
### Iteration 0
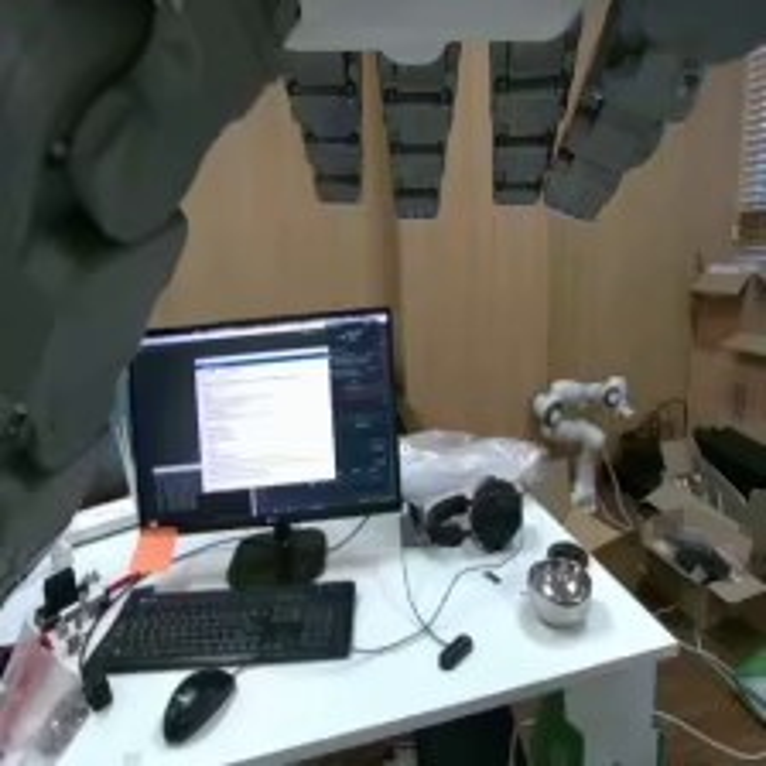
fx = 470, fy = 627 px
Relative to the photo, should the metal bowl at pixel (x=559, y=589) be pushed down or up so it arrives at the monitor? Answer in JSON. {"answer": "up"}
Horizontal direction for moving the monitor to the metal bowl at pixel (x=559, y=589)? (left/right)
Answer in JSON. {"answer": "right"}
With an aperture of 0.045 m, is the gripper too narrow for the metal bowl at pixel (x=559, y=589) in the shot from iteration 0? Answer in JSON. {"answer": true}

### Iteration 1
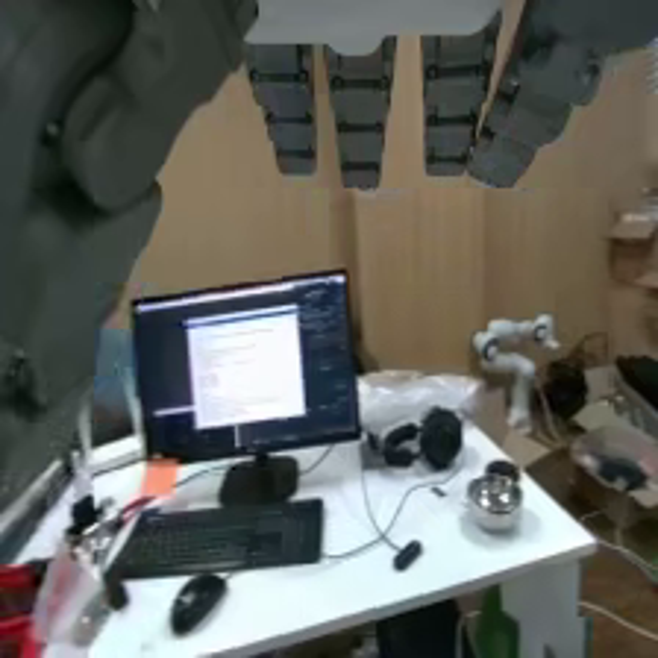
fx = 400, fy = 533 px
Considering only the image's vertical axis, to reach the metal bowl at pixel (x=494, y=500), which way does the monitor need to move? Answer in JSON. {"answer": "down"}
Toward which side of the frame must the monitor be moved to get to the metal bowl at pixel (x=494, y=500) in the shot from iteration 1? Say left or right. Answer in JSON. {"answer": "right"}
